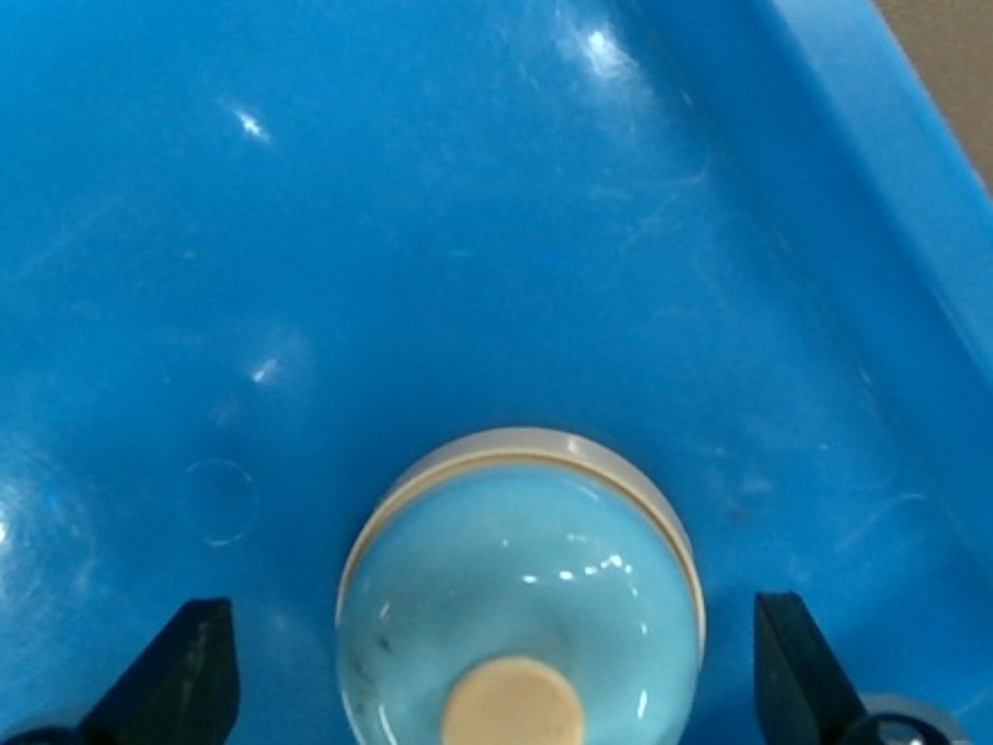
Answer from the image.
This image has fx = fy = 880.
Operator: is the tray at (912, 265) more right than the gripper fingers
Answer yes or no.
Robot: Yes.
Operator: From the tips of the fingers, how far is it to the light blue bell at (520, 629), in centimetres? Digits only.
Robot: 3.9
